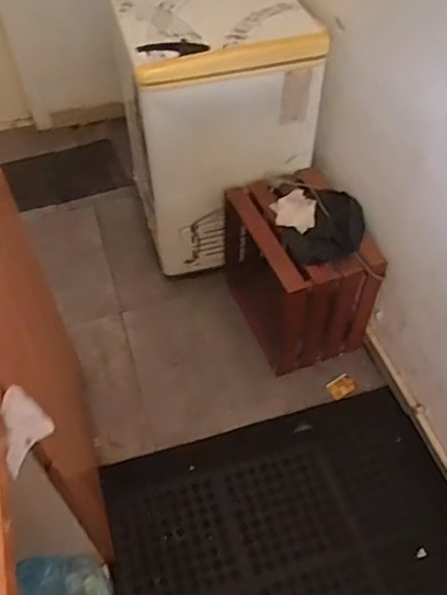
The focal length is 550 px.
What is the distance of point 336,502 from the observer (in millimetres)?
1504

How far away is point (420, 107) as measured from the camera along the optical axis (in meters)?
1.280

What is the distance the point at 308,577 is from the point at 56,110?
7.091 ft

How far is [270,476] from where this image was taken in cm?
152.2

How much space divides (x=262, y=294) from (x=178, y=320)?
30.2cm

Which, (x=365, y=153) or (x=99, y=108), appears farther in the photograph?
(x=99, y=108)

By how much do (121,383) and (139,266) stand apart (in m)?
0.532

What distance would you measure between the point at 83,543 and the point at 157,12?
1409mm

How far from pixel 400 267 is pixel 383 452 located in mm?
530

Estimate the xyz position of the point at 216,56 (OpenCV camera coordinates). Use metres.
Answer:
(-0.019, -0.621, 1.440)

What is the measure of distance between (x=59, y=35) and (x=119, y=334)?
136.3 centimetres

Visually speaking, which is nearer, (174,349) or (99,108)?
(174,349)

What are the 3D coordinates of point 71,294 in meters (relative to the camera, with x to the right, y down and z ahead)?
(-0.537, -0.012, 1.926)

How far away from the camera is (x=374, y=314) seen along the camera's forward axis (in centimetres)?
172.7

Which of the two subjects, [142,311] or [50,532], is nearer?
[50,532]

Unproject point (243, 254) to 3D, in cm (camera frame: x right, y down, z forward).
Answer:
(6.8, -14.9, 193.8)

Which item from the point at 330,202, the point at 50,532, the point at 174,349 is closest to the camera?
the point at 50,532

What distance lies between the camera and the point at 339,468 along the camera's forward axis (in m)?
1.561

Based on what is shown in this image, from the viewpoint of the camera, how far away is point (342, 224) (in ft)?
5.164

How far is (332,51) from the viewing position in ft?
5.092

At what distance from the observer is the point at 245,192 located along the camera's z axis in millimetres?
1697

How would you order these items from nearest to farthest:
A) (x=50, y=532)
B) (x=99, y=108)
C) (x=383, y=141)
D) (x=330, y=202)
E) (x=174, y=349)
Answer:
(x=50, y=532) → (x=383, y=141) → (x=330, y=202) → (x=174, y=349) → (x=99, y=108)

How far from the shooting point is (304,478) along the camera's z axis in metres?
1.532
